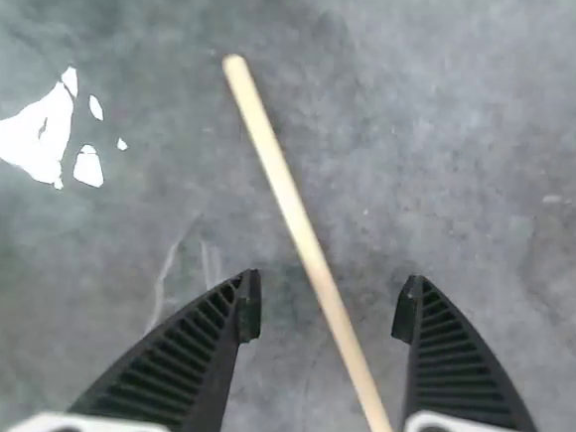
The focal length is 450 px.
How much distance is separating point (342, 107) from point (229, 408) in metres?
0.092

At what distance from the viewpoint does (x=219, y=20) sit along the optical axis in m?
0.114

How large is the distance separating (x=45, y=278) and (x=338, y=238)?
0.269ft

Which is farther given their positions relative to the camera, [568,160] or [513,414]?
[568,160]

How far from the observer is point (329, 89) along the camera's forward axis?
117 millimetres

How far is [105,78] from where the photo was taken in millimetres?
116

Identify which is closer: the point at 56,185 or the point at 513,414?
the point at 513,414

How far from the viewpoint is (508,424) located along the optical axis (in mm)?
77

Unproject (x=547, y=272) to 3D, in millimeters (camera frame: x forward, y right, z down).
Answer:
(125, 73, 16)

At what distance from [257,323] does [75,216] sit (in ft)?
0.187

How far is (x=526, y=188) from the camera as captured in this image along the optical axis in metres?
0.121

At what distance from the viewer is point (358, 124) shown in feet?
0.387

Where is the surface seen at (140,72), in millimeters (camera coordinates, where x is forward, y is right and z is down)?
(116, -38, -37)

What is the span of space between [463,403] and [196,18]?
10.5 cm

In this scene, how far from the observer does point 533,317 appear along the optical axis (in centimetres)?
12.7

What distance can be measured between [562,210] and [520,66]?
0.041 meters

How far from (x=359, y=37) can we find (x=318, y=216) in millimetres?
48

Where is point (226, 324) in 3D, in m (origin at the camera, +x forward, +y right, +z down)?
(0.105, -0.014, 0.025)

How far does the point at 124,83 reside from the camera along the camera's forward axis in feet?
0.381

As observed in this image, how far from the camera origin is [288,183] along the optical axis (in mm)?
119

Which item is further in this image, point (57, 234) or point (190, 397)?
point (57, 234)
